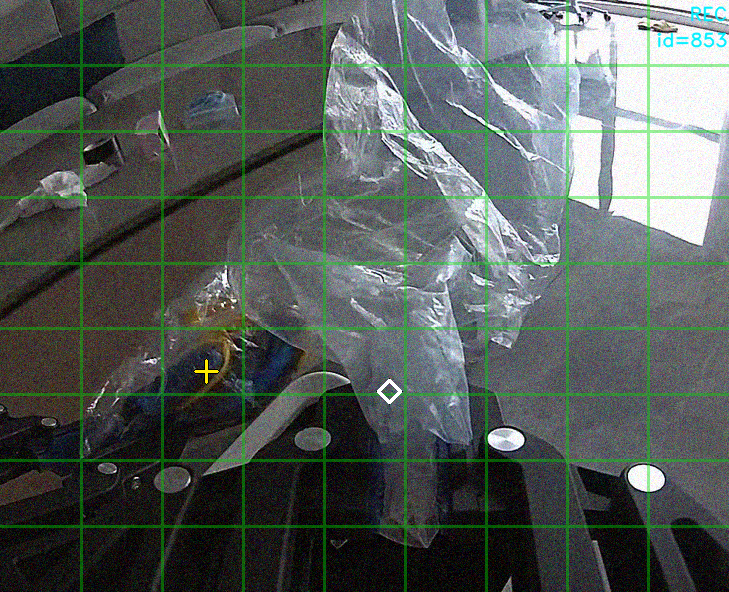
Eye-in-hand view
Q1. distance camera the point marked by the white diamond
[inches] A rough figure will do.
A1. 3 in

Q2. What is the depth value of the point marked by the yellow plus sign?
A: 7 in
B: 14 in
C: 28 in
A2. A

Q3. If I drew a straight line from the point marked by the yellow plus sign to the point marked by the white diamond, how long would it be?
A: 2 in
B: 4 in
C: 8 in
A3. B

